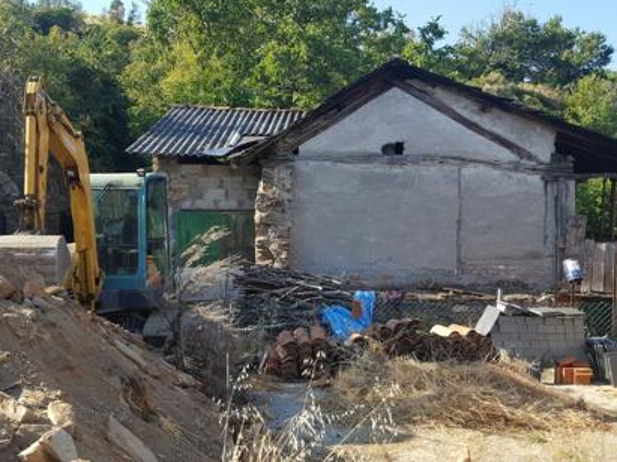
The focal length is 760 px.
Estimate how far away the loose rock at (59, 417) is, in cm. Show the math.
Opposite edges: (61, 400), (61, 427)
Physical size ≈ 15.0 cm
Size in pixels = 427 − 400 = 27 px
Distance = focal length × physical size / size in pixels = 760 × 15.0 / 27 = 422.2 cm
